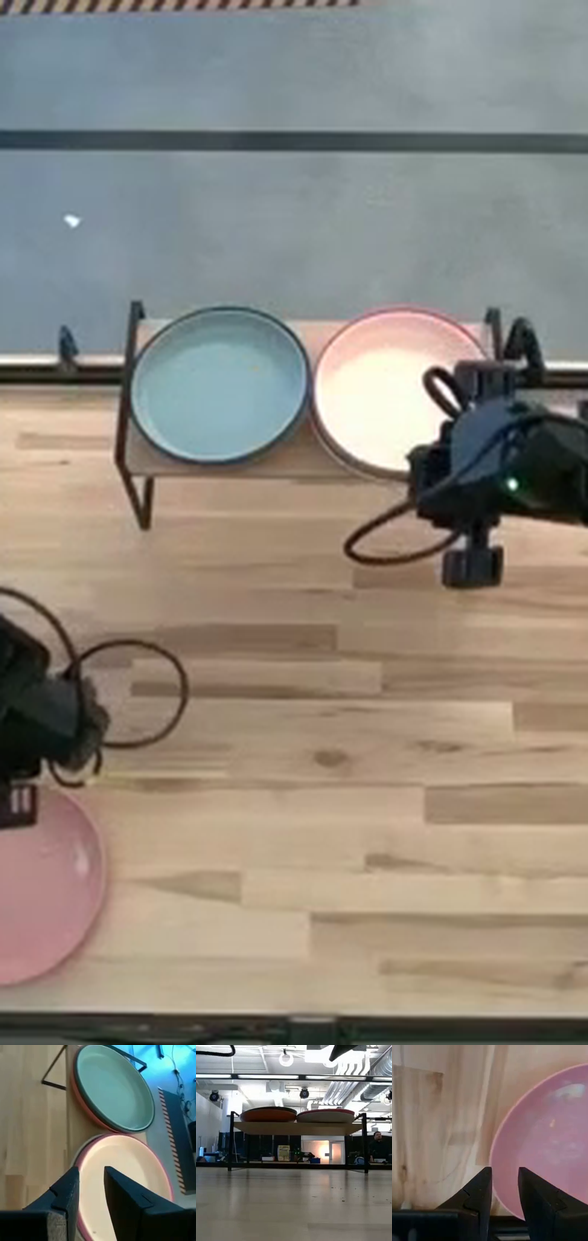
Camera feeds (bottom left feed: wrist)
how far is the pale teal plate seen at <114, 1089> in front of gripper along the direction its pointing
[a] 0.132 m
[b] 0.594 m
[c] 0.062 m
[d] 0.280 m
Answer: d
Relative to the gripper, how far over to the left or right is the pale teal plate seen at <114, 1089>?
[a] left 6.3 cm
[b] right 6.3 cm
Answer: b
